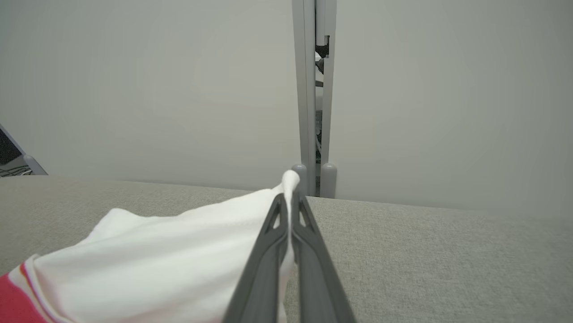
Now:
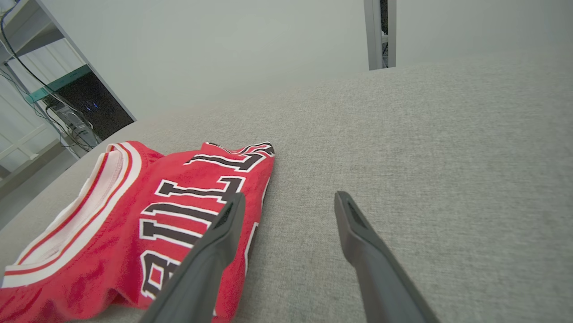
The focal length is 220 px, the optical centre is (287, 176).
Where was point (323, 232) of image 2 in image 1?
out of view
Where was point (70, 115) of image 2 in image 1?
out of view
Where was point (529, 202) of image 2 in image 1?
out of view
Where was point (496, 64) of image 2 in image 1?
[451, 265]
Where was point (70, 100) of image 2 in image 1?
out of view
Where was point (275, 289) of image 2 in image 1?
out of view
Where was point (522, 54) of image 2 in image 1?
[484, 250]
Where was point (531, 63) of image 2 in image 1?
[497, 281]
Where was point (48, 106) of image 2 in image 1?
out of view
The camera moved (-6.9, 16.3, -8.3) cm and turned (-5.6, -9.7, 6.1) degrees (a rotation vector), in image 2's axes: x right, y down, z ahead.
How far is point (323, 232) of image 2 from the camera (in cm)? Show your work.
Same point in image 1: out of view, so can't triangulate
Estimated depth ≈ 14.7 cm
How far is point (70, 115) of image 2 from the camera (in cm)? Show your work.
Same point in image 1: out of view, so can't triangulate
Estimated depth ≈ 125.8 cm
